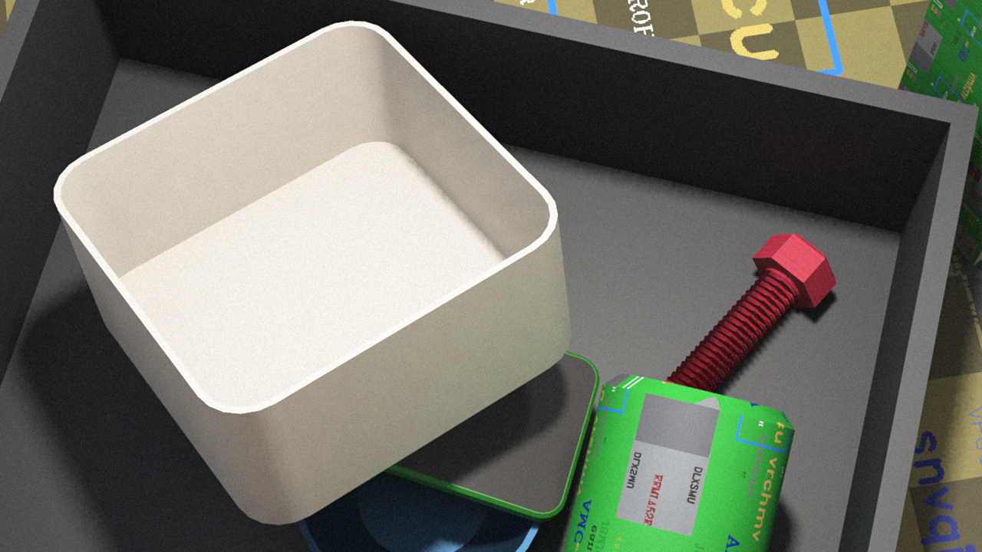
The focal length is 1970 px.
Prompt: I'd like to know the distance between the spot at pixel (931,423) and the bin located at (317,265). Use mm. Return JSON.
Response: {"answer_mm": 282}

Prompt: How far from the camera would you say the bin located at (317,265) is? Use mm. Return JSON.
Response: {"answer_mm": 838}

Prompt: Could you estimate how far the bolt located at (759,309) is from the camera? Use mm. Return JSON.
Response: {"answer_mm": 870}

Prompt: Estimate how far the bolt located at (759,309) lies from the spot at pixel (58,238) in the physical scene. Use mm. Return JSON.
Response: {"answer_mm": 325}

Prompt: Along the viewing direction, how far away is the spot at pixel (667,106)? Use mm. Return JSON.
Response: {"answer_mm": 851}

